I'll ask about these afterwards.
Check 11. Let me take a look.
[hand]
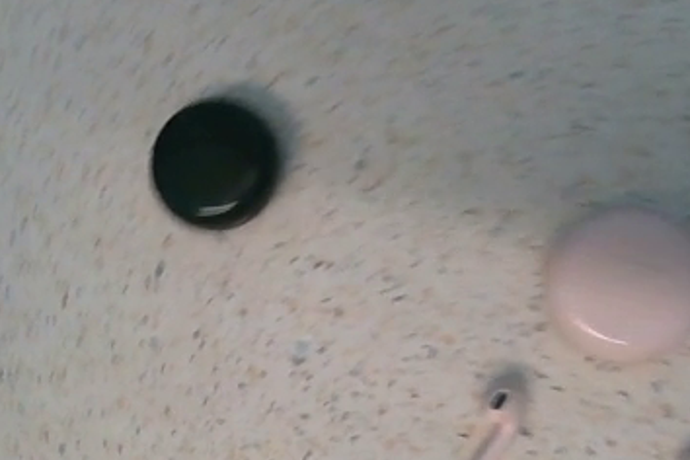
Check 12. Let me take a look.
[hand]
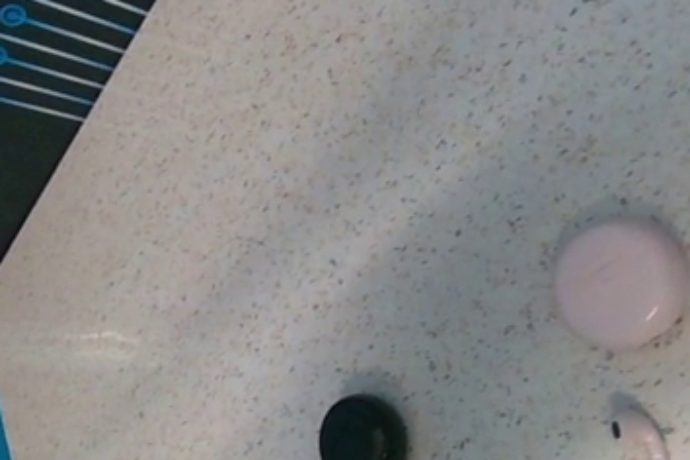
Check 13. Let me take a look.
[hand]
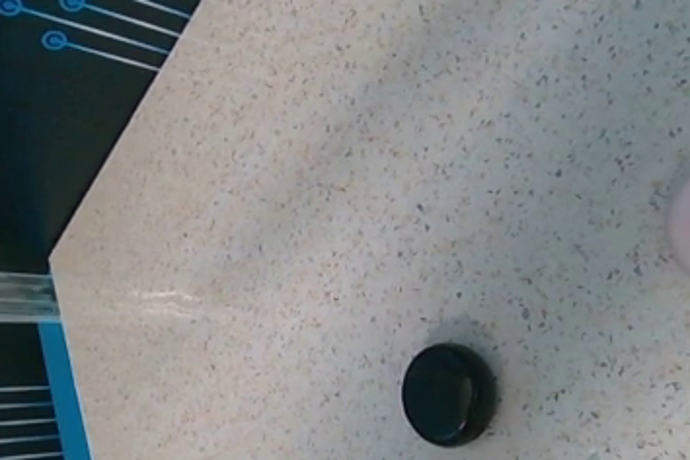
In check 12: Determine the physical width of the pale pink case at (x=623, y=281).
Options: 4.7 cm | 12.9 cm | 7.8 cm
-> 4.7 cm
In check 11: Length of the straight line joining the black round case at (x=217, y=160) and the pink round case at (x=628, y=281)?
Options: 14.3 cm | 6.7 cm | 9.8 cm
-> 14.3 cm
